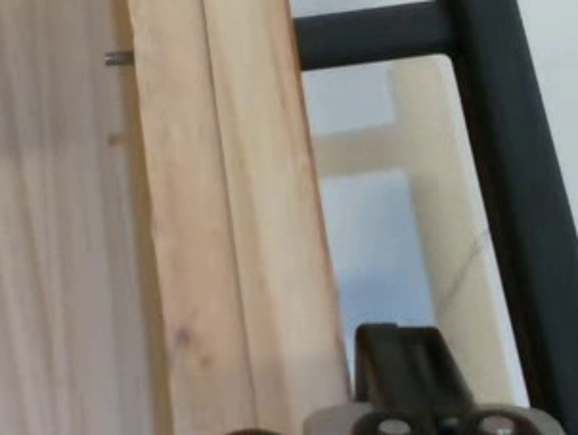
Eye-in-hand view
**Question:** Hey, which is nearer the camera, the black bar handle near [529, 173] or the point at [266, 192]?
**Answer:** the point at [266, 192]

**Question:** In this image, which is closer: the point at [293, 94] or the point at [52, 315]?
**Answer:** the point at [293, 94]

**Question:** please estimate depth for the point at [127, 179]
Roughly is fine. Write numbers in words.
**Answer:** three hundred one millimetres

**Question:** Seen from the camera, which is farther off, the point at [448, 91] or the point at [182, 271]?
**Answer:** the point at [448, 91]

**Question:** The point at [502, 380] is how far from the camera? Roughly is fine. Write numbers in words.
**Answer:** two hundred ninety-one millimetres

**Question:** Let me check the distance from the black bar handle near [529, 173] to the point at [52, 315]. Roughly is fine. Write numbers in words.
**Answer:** one hundred twenty-one millimetres

